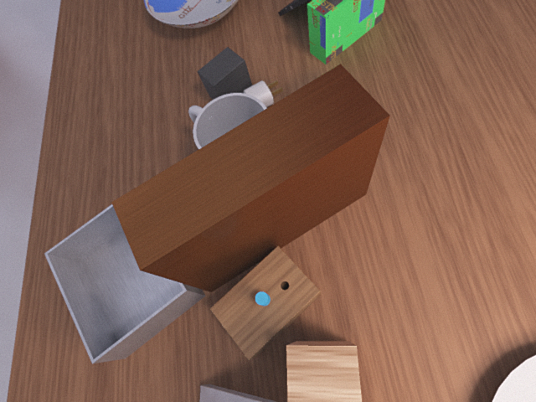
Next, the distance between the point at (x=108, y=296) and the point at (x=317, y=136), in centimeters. 29.5
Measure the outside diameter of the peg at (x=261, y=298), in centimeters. 1.1
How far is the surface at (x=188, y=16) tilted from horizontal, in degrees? 0
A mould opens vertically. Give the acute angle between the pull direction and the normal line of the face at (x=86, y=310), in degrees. 90
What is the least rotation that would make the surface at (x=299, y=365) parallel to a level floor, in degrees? 0
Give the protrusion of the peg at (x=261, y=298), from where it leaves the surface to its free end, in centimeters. 1.4
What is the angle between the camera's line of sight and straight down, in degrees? 23
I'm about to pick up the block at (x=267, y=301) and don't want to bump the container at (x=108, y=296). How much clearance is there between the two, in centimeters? 2.3
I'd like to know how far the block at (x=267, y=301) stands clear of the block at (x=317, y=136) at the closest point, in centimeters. 0.6
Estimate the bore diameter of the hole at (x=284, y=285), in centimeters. 0.8
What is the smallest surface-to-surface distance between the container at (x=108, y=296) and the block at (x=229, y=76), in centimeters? 15.8
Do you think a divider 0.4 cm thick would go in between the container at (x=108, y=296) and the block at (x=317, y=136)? Yes
